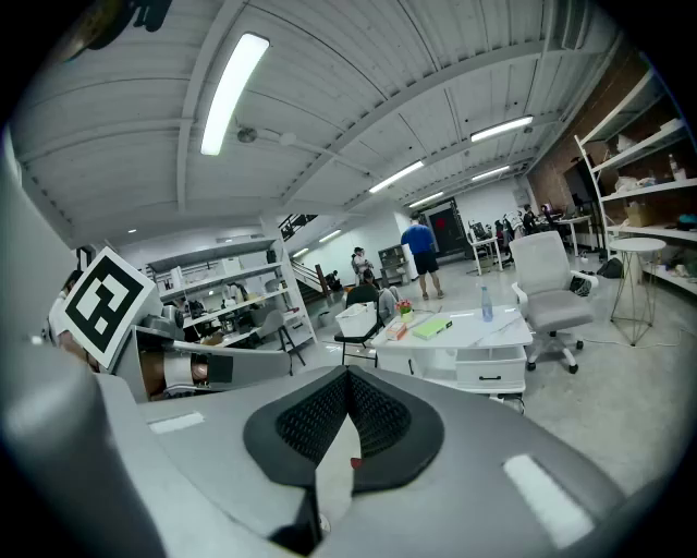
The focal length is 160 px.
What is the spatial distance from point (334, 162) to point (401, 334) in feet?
9.776

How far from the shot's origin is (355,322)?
1.352m

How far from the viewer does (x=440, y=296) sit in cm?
280.8

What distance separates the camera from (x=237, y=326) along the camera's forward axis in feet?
6.794

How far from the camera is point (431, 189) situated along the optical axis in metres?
4.592

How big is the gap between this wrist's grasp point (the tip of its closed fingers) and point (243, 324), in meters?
2.557

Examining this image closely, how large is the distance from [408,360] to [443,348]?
274 millimetres

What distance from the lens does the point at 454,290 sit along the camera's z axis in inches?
113.57

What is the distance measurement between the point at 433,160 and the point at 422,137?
0.798 metres

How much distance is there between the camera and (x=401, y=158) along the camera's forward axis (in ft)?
9.281

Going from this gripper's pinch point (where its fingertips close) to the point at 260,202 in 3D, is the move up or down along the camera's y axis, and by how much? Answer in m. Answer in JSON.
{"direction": "up", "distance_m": 1.673}

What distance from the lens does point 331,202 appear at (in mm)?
4168

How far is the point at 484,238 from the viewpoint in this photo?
301.2 cm

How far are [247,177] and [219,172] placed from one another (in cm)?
46.6

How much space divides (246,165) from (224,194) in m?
0.781

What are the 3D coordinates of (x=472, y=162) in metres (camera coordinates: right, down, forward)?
(3.435, -3.388, 3.332)

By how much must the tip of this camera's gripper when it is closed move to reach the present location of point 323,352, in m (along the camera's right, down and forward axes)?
(-0.349, 0.919, 2.118)

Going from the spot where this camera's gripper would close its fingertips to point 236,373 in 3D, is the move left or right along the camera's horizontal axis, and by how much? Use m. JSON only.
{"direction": "left", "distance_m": 0.081}

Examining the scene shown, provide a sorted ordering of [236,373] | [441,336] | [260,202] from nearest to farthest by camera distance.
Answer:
[236,373]
[441,336]
[260,202]

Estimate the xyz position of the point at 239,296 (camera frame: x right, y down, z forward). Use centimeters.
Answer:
(-151.3, 17.6, 201.7)

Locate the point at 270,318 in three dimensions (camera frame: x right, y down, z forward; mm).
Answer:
(-1027, 454, 2015)

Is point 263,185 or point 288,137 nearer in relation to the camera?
point 288,137

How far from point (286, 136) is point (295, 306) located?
8.335 ft

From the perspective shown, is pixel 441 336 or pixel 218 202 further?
pixel 218 202

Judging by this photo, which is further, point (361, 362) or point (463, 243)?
point (463, 243)

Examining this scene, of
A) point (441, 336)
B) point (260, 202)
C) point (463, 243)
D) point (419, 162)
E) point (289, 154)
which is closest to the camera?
point (441, 336)

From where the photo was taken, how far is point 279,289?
244.4cm
